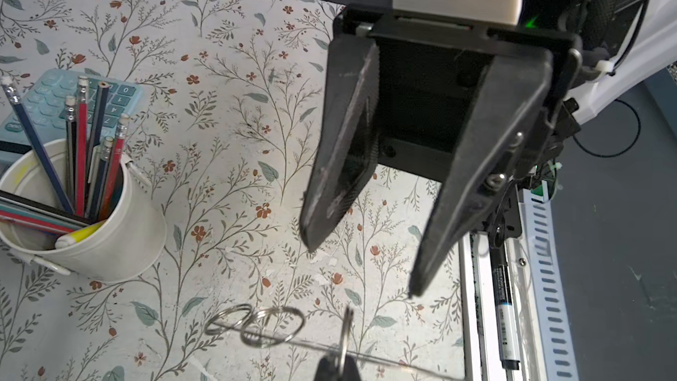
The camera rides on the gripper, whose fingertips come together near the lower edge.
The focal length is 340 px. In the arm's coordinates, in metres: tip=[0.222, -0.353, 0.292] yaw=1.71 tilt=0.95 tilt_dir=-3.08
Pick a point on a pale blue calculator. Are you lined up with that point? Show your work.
Pale blue calculator: pixel (5, 146)
Going straight down, the gripper lands at: (302, 374)
Gap right in the image ≈ -0.320 m
Gap up in the image ≈ 0.202 m
Image right, in the arm's axes = (cos(yaw), sin(yaw)) = (cos(1.71), sin(1.71)) = (-0.139, 0.990)
Image up, in the arm's axes = (-sin(yaw), cos(yaw)) = (-0.990, -0.139)
Move = gap right × image right + gap up × image up = -0.320 × (-0.139, 0.990) + 0.202 × (-0.990, -0.139) = (-0.156, -0.345) m
New position = tip + move = (0.222, -0.353) + (-0.156, -0.345) = (0.066, -0.698) m
Distance to move = √((-0.156)² + (-0.345)²) = 0.379 m
Lined up (within 0.02 m)? 0.379 ≥ 0.02, so no
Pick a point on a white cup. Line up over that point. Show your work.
White cup: pixel (121, 250)
Going straight down, the gripper lands at: (302, 374)
Gap right in the image ≈ -0.167 m
Gap up in the image ≈ 0.094 m
Image right, in the arm's axes = (cos(yaw), sin(yaw)) = (cos(1.71), sin(1.71)) = (-0.139, 0.990)
Image up, in the arm's axes = (-sin(yaw), cos(yaw)) = (-0.990, -0.139)
Move = gap right × image right + gap up × image up = -0.167 × (-0.139, 0.990) + 0.094 × (-0.990, -0.139) = (-0.070, -0.178) m
New position = tip + move = (0.222, -0.353) + (-0.070, -0.178) = (0.152, -0.531) m
Distance to move = √((-0.070)² + (-0.178)²) = 0.191 m
Lined up to begin with (within 0.02 m)? 0.191 ≥ 0.02, so no
